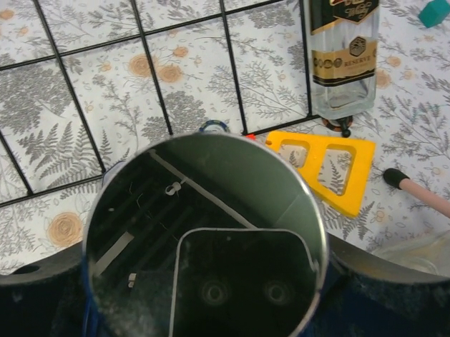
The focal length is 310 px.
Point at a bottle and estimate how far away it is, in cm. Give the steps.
Location: (341, 21)
Edge pixels: (309, 59), (375, 59)
Size in the image = 375 - 309 = 66 px
Actual size ≈ 6.9 cm
Depth = focal length * actual size / size in the image = 310 * 6.9 / 66 = 32.4 cm
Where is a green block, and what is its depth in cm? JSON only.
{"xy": [429, 17], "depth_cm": 43.7}
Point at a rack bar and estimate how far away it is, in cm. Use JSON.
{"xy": [84, 119], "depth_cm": 36.4}
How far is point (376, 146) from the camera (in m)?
0.384
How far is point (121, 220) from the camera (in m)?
0.090
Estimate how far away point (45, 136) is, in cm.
39.3
